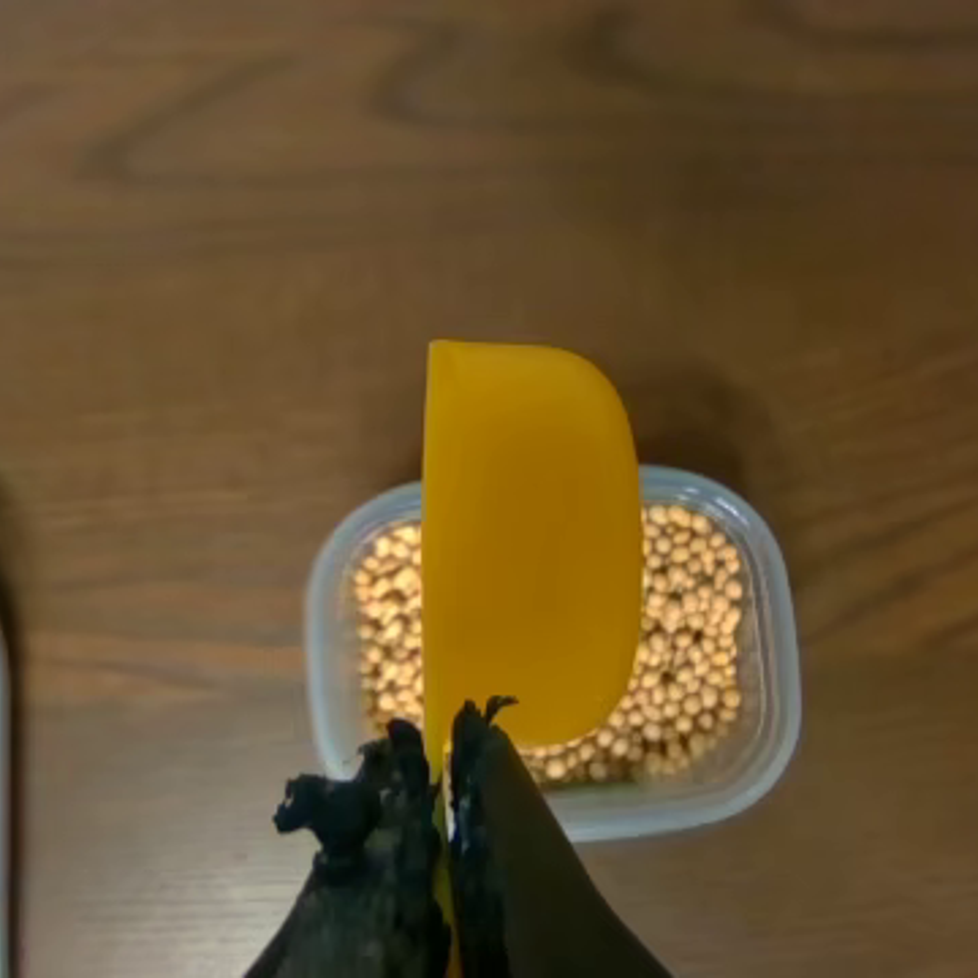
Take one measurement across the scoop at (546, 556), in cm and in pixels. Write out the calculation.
True size: about 2.8 cm
Endpoints: (425, 556), (639, 556)
Apparent size = 639 - 425 = 214 px
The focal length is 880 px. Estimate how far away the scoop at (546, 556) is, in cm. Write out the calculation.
Distance from the camera = focal length * true size / apparent size = 880 * 2.8 / 214 = 11.5 cm
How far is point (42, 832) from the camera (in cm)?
37.7
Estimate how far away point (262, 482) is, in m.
0.385
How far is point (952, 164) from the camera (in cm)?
36.9
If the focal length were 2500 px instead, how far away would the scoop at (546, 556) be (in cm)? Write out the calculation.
Distance from the camera = focal length * true size / apparent size = 2500 * 2.8 / 214 = 32.7 cm
